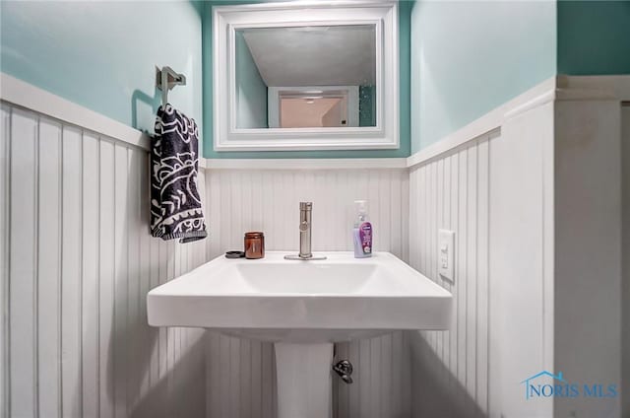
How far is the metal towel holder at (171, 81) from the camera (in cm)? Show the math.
Endpoints: (165, 66), (165, 105)
Physical size ≈ 10.9 cm
Size in pixels = 105 − 66 = 39 px
Focal length ≈ 320 px
Distance = focal length × physical size / size in pixels = 320 × 10.9 / 39 = 89.4 cm
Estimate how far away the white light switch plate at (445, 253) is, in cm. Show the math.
Endpoints: (447, 229), (447, 281)
Physical size ≈ 14.2 cm
Size in pixels = 281 − 229 = 52 px
Distance = focal length × physical size / size in pixels = 320 × 14.2 / 52 = 87.4 cm
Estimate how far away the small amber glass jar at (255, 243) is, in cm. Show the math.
Endpoints: (254, 231), (254, 259)
Physical size ≈ 9.4 cm
Size in pixels = 259 − 231 = 28 px
Distance = focal length × physical size / size in pixels = 320 × 9.4 / 28 = 107.4 cm
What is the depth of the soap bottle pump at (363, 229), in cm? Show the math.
Endpoints: (363, 200), (363, 257)
Physical size ≈ 19.6 cm
Size in pixels = 257 − 200 = 57 px
Distance = focal length × physical size / size in pixels = 320 × 19.6 / 57 = 110.0 cm
